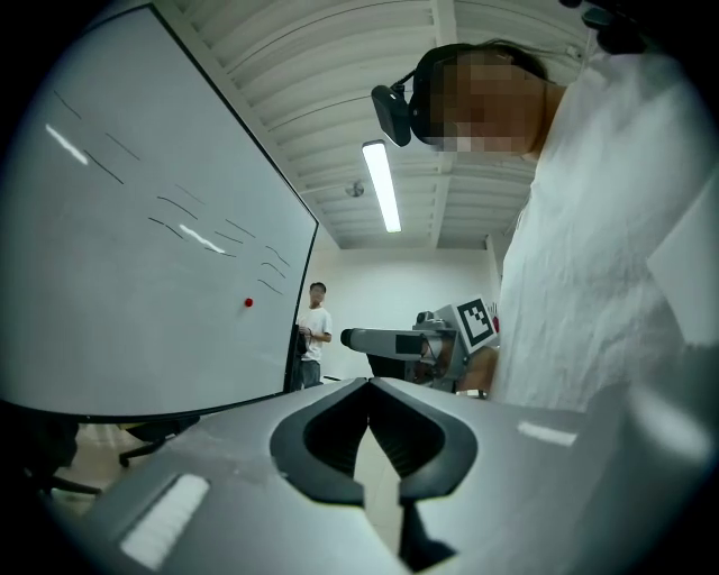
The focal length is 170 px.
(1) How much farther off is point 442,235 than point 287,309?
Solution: Approx. 74.8 in
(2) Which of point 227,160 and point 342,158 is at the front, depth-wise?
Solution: Point 227,160
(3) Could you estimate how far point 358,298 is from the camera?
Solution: Approx. 102.6 in
